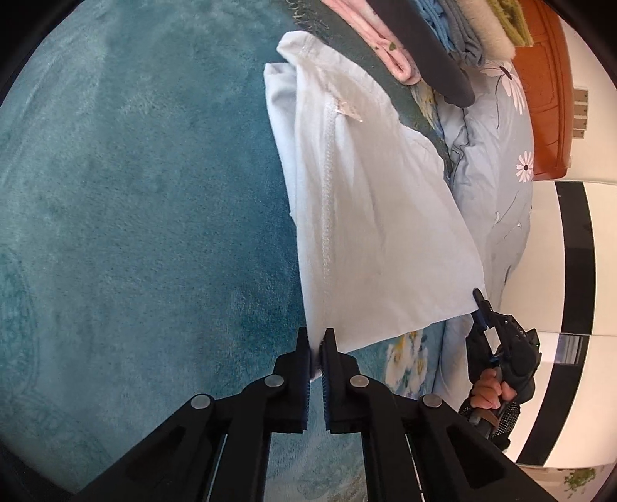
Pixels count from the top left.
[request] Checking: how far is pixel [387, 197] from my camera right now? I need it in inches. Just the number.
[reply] 8.2
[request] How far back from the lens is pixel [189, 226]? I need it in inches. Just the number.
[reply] 4.2
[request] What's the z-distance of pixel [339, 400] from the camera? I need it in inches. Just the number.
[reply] 2.8
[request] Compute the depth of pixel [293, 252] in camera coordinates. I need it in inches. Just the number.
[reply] 6.0
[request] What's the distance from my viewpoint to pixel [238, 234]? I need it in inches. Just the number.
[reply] 5.0
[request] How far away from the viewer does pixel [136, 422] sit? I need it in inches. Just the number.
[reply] 3.2
